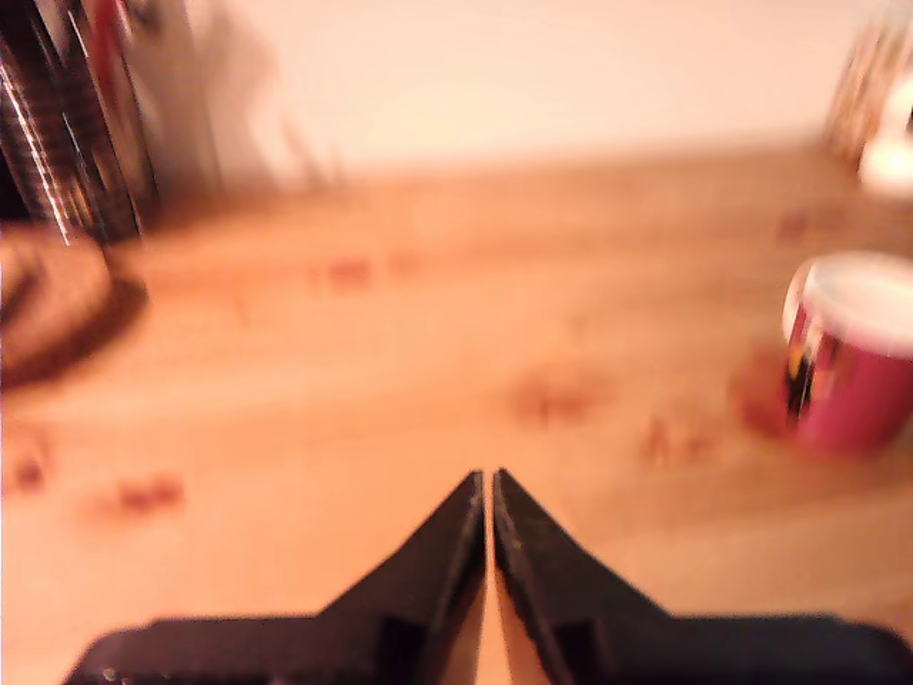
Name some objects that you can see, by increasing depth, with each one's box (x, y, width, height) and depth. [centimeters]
1. pink mug: [783, 253, 130, 197]; 34.1 cm
2. white object: [782, 253, 131, 105]; 39.2 cm
3. round wooden board: [0, 224, 111, 151]; 43.6 cm

